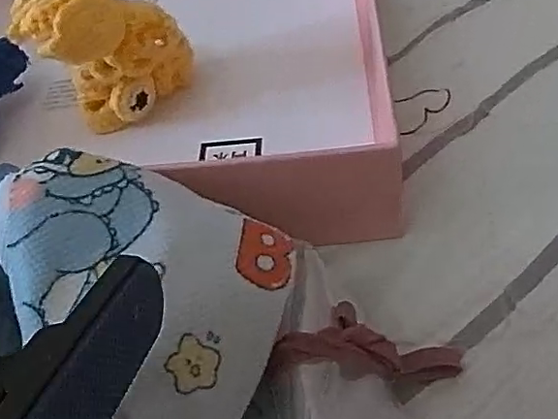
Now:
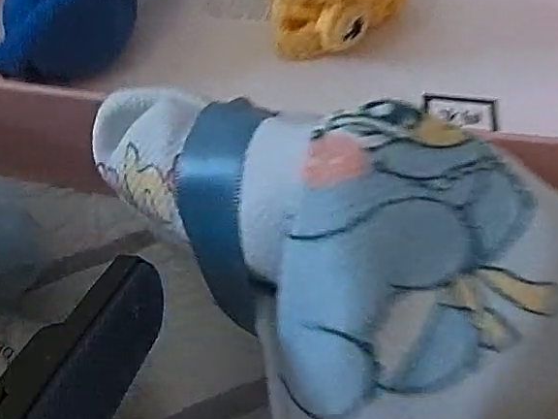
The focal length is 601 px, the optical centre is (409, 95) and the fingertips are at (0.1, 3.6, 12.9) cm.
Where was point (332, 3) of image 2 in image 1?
[114, 84]
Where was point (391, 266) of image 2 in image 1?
[56, 258]
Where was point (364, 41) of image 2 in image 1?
[155, 109]
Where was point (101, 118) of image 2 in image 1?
out of view
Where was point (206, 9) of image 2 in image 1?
[45, 105]
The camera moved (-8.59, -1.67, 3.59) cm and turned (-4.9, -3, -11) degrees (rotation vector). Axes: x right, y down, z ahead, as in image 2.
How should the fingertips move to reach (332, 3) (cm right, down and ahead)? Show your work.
In image 1: (114, 84)
Lens distortion: too large to triangulate
Depth by eye: about 21.7 cm
Right of the camera = (x - centre x) * depth / focal length = (332 - 409) * 21.7 / 601 = -2.8 cm
Down from the camera = (y - centre y) * depth / focal length = (3 - 95) * 21.7 / 601 = -3.3 cm
From the fingertips = (right, down, depth) - fingertips = (-2.8, -3.3, 21.7) - (0.1, 3.6, 12.9) = (-2.9, -6.9, 8.8) cm
Is that point where the fingertips would close? no
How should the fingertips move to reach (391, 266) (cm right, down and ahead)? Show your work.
In image 1: (56, 258)
Lens distortion: too large to triangulate
Depth by eye: about 9.9 cm
Right of the camera = (x - centre x) * depth / focal length = (391 - 409) * 9.9 / 601 = -0.3 cm
Down from the camera = (y - centre y) * depth / focal length = (266 - 95) * 9.9 / 601 = 2.8 cm
From the fingertips = (right, down, depth) - fingertips = (-0.3, 2.8, 9.9) - (0.1, 3.6, 12.9) = (-0.4, -0.8, -3.0) cm
Is that point where the fingertips would close? maybe
